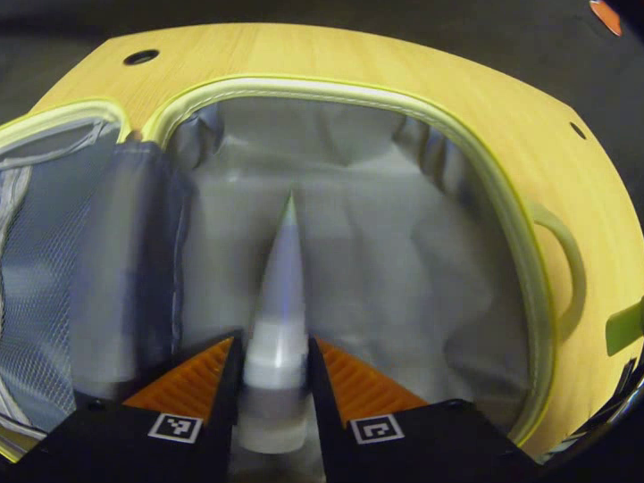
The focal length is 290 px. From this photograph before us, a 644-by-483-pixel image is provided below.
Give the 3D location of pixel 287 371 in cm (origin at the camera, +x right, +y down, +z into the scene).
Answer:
(-1.4, 6.8, 11.8)

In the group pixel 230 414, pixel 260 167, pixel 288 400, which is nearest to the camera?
pixel 230 414

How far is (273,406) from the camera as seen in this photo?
0.108 metres

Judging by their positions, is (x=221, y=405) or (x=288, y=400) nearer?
(x=221, y=405)

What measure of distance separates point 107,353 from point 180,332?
61mm

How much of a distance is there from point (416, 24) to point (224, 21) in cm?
34.0

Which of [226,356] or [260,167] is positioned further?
[260,167]

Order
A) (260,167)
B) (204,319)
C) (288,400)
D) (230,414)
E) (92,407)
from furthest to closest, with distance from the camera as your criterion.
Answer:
(260,167) > (204,319) > (288,400) > (230,414) > (92,407)

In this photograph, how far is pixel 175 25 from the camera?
31.1cm

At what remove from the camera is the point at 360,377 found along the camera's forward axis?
0.109 meters

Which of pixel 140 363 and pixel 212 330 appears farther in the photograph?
pixel 212 330

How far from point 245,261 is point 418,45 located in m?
0.546

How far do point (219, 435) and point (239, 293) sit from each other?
0.111 m

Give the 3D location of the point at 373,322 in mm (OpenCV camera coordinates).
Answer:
(36, 61, 182)

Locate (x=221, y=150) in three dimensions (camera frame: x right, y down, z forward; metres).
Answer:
(-0.077, -0.082, 0.204)

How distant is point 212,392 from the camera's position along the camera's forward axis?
8.8 cm

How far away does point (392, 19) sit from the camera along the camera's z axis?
13.20 inches

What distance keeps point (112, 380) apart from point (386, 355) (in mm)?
156

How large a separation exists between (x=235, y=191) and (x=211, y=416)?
17.2cm

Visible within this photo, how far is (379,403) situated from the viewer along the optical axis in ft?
0.289

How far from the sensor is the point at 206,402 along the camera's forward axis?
0.081 meters

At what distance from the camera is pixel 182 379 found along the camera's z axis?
0.092 metres

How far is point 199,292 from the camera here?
6.35 inches
